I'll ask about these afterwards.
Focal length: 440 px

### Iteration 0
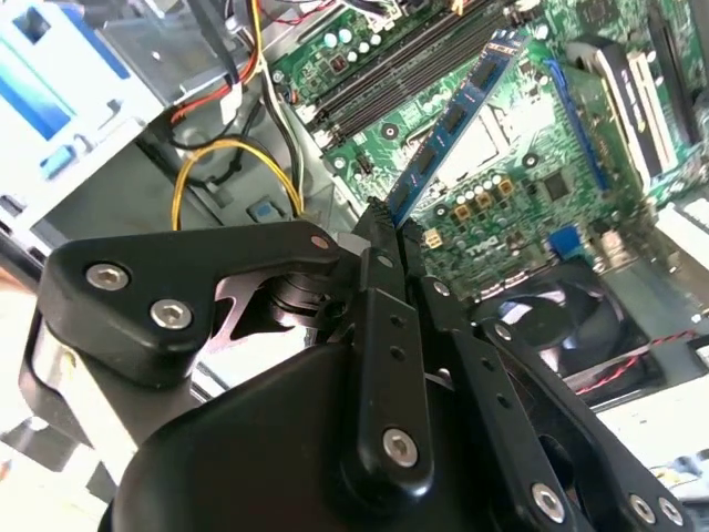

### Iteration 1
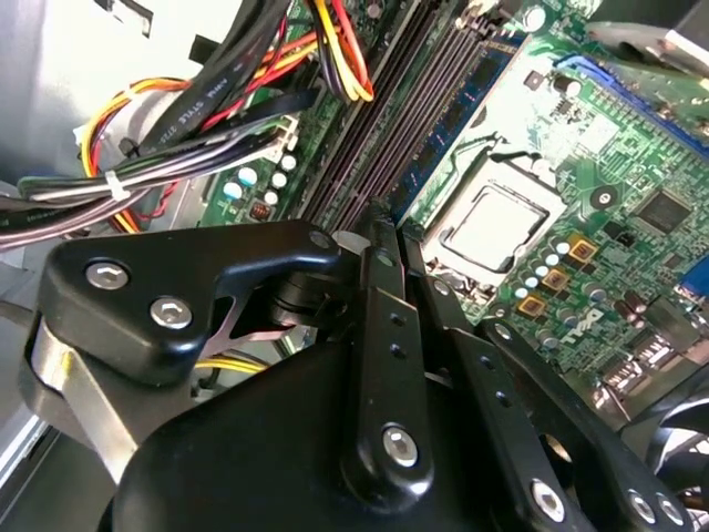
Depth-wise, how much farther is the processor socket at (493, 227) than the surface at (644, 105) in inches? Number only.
1.4

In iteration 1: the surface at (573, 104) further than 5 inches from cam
yes

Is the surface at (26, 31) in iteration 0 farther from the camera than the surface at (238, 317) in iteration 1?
yes

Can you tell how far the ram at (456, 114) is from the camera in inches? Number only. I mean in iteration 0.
5.9

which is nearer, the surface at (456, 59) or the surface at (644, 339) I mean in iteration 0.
surface at (644, 339)

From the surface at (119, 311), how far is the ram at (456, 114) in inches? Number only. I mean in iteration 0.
4.9

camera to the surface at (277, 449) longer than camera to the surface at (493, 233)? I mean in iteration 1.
no

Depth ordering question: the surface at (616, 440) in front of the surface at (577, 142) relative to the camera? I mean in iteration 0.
yes

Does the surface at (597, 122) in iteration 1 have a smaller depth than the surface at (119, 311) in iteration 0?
no

